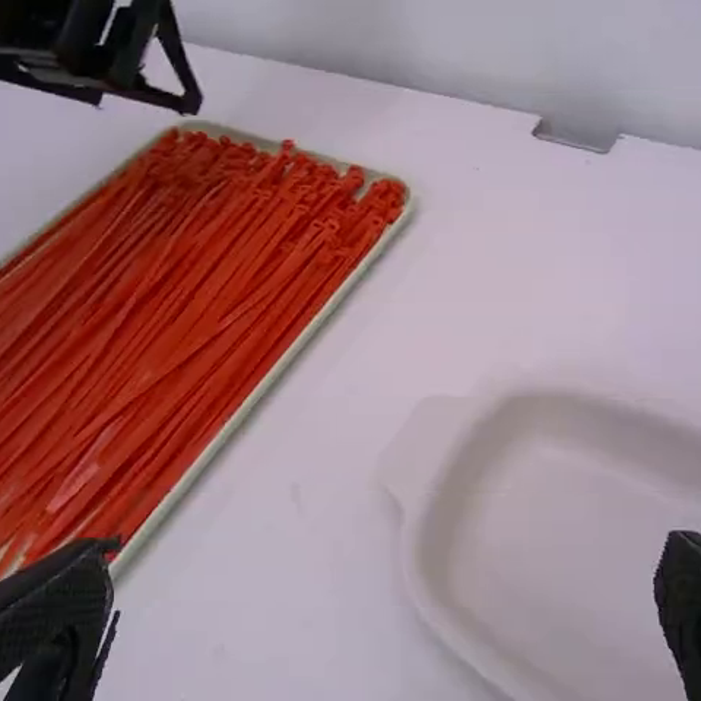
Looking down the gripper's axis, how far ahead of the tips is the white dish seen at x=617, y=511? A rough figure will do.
15cm

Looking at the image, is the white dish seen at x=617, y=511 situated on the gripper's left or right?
Right

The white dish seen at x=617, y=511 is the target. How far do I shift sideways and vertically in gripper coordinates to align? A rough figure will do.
Right by 11cm, then down by 12cm

